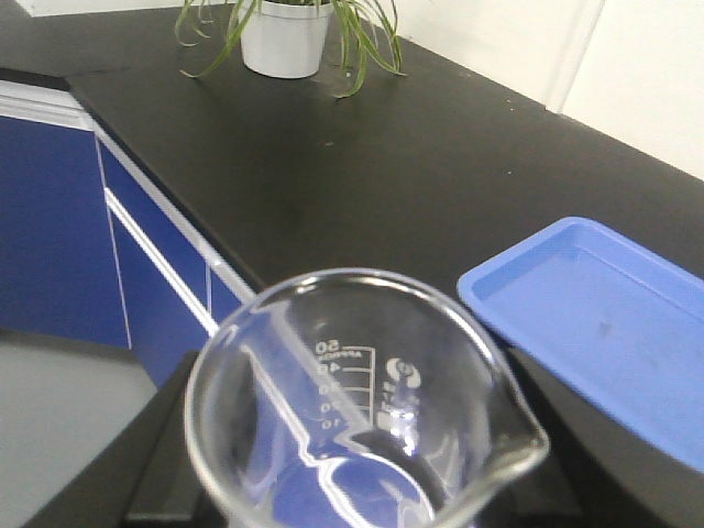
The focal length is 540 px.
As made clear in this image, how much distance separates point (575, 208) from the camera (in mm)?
795

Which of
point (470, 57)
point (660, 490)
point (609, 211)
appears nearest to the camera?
point (660, 490)

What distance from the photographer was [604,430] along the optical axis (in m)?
0.087

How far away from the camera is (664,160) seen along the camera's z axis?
0.937 m

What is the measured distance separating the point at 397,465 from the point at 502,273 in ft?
1.616

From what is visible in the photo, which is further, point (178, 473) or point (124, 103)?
point (124, 103)

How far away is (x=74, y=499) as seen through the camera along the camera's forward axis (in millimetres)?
72

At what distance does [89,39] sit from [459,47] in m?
0.739

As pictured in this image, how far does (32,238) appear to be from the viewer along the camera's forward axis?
106.7cm

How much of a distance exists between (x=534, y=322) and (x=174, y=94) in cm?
66.1

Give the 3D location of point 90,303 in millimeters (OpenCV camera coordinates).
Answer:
(-562, 120, 1182)

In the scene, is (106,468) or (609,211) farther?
(609,211)

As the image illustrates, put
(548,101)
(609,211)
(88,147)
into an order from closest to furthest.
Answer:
(609,211) < (88,147) < (548,101)

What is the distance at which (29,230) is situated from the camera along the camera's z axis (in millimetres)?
1056

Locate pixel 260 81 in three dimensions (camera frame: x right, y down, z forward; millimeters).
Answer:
(-163, -298, 977)

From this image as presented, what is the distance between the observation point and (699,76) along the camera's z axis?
0.855 metres

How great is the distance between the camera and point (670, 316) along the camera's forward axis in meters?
0.615

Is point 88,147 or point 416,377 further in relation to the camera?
point 88,147

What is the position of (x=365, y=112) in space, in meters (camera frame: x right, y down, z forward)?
(0.026, -0.236, 0.947)

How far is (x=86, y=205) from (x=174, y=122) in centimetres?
32.4

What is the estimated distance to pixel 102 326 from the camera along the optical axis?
1.229 metres

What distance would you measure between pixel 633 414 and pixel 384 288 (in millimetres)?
471

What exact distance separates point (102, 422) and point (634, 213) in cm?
117.9
